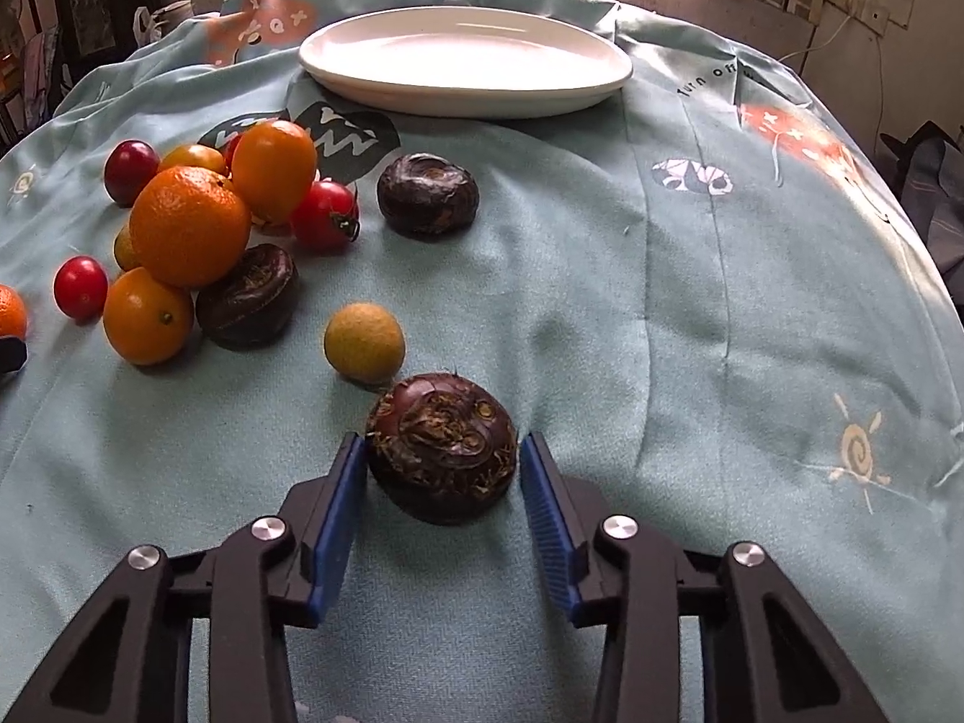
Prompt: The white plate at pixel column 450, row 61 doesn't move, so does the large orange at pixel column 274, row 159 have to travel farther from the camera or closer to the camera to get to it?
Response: Farther.

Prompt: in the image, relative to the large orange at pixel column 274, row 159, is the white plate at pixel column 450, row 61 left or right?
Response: Right.

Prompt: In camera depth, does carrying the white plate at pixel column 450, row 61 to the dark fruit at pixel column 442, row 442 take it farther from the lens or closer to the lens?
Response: Closer.

